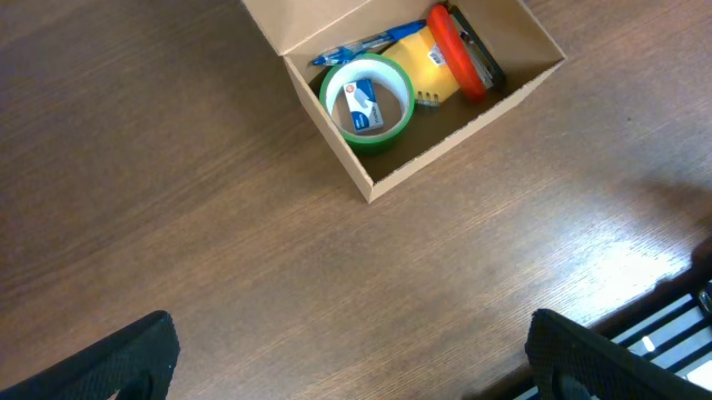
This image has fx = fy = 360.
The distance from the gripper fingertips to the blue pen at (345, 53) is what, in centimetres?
29.5 centimetres away.
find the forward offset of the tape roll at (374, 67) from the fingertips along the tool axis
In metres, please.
0.309 metres or so.
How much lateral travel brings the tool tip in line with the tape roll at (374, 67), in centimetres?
About 1.7 centimetres to the right, I think.
